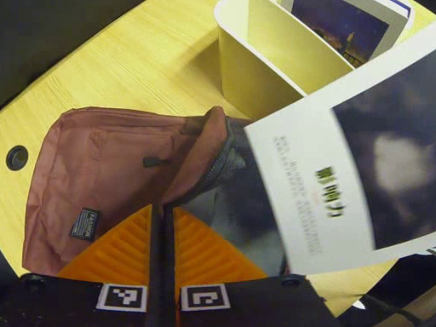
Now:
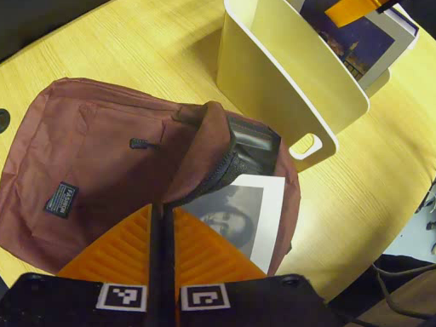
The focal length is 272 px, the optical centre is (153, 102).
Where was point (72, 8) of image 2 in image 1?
[71, 37]
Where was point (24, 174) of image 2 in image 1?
[47, 205]
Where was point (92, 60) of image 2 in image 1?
[98, 88]
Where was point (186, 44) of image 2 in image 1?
[188, 59]
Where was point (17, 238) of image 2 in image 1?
[48, 264]
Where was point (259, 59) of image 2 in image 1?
[257, 66]
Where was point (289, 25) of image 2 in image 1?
[283, 26]
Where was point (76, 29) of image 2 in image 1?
[78, 58]
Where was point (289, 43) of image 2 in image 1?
[287, 44]
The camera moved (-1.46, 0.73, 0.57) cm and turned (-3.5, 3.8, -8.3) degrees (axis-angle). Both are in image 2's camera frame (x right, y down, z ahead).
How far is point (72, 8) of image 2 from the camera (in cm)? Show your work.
In image 1: (71, 37)
Lens distortion: too large to triangulate
Depth by eye ≈ 47.5 cm
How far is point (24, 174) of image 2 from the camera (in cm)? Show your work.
In image 1: (47, 205)
Lens distortion: too large to triangulate
Depth by eye ≈ 29.7 cm
